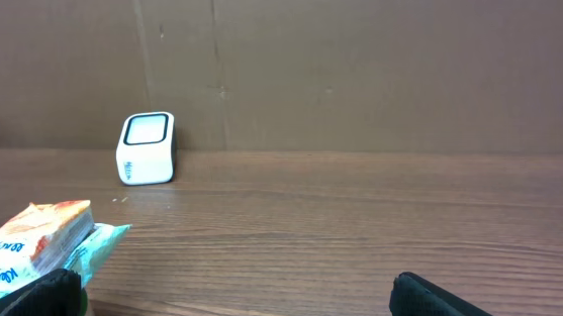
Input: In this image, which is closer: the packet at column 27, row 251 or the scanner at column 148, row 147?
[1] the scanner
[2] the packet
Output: 2
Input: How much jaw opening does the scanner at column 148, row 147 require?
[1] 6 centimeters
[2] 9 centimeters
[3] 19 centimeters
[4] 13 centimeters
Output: 2
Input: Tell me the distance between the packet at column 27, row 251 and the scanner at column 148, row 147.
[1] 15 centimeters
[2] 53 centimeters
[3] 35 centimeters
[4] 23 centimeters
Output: 3
